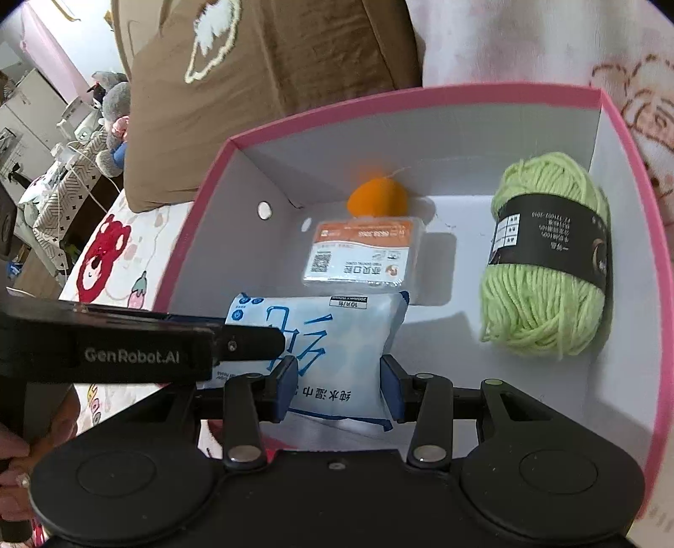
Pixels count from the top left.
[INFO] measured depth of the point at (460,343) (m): 0.198
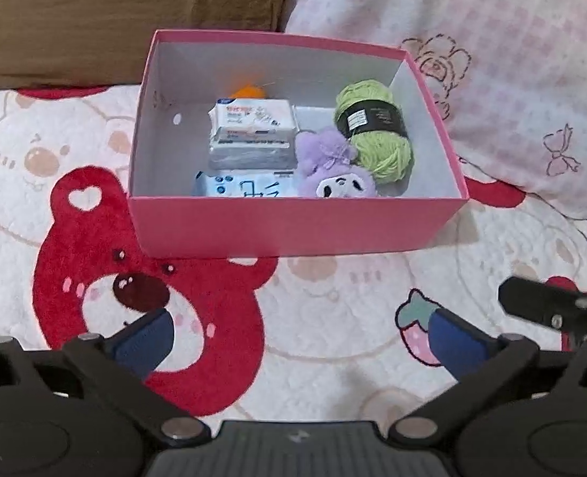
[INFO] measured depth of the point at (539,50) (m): 0.384
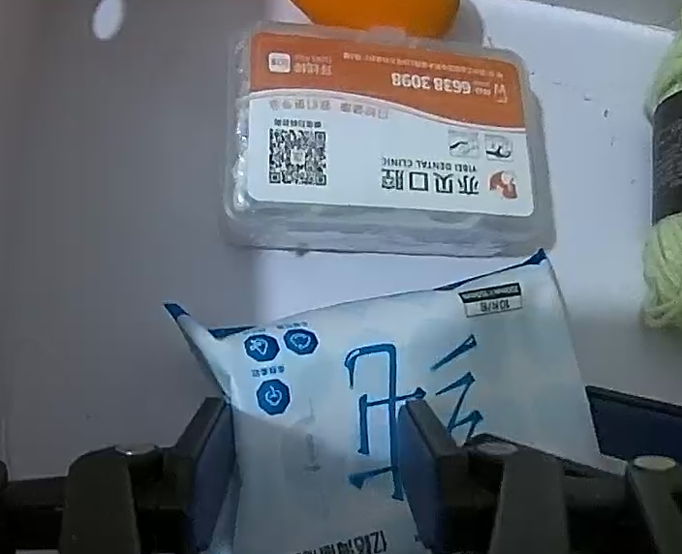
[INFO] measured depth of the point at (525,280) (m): 0.182
